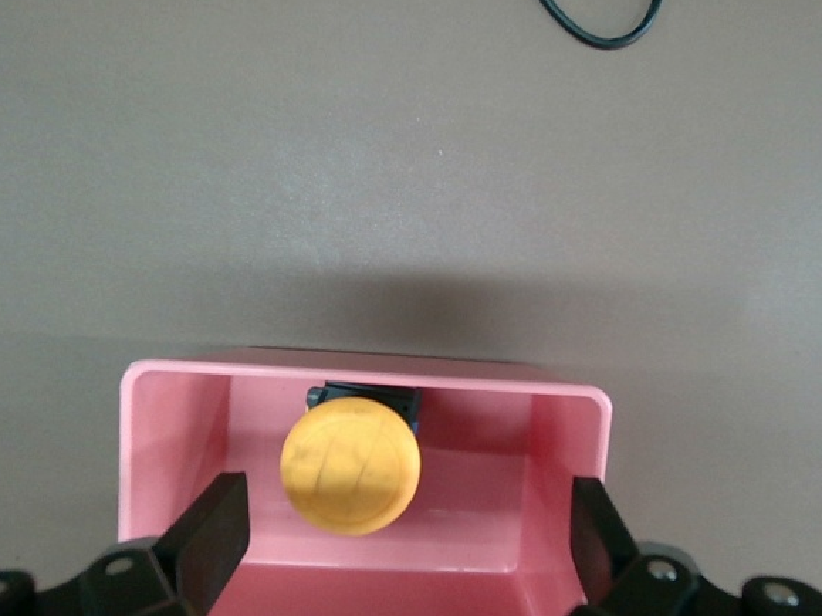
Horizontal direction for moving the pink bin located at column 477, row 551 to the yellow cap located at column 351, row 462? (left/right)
left

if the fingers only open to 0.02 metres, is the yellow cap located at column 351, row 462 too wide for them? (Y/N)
Y.

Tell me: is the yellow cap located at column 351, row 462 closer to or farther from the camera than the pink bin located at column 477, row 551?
closer

